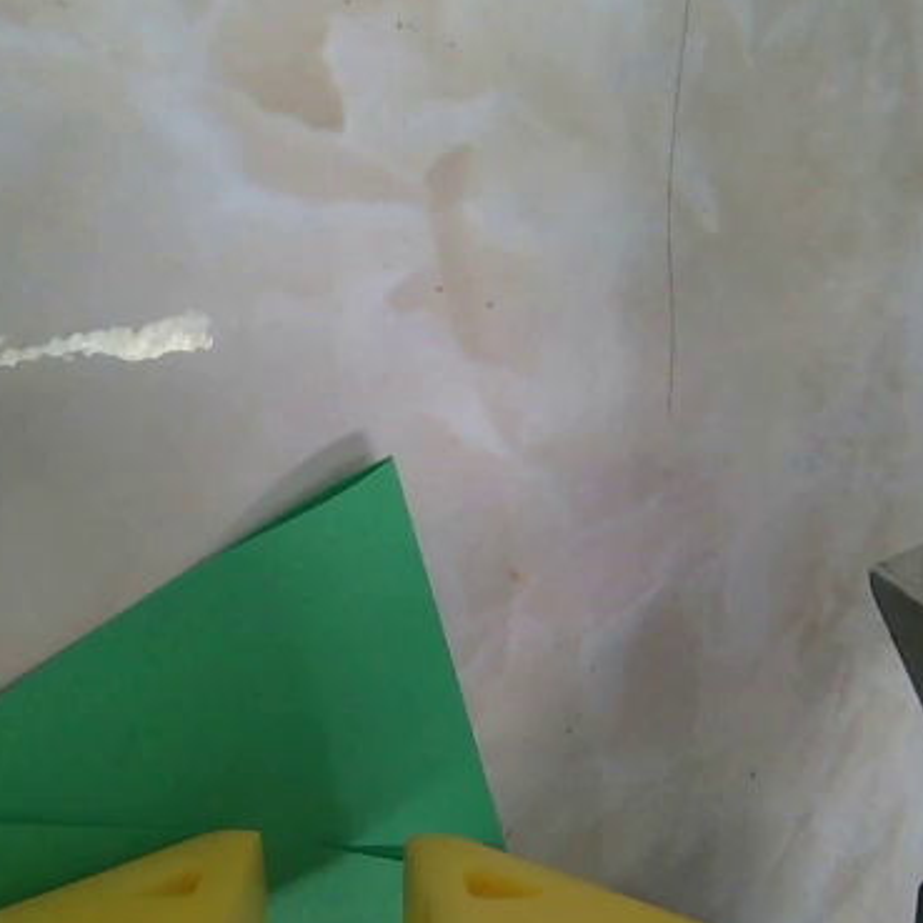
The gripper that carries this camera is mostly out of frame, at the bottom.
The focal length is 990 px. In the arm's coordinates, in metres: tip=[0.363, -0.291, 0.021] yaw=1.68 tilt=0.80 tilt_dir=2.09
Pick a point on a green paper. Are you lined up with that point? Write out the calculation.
Green paper: pixel (278, 694)
Spot straight below the gripper: (300, 860)
Gap right in the picture ≈ -0.003 m
Gap up in the picture ≈ 0.017 m
Picture right, in the arm's axes = (cos(yaw), sin(yaw)) = (cos(1.68), sin(1.68)) = (-0.109, 0.994)
Picture up, in the arm's axes = (-sin(yaw), cos(yaw)) = (-0.994, -0.109)
Move = gap right * picture right + gap up * picture up = -0.003 * (-0.109, 0.994) + 0.017 * (-0.994, -0.109) = (-0.017, -0.005) m
Target = tip + move = (0.363, -0.291) + (-0.017, -0.005) = (0.346, -0.296) m
Distance to move = sqrt((-0.017)^2 + (-0.005)^2) = 0.018 m
Lined up (within 0.02 m)? 0.018 < 0.02, so yes
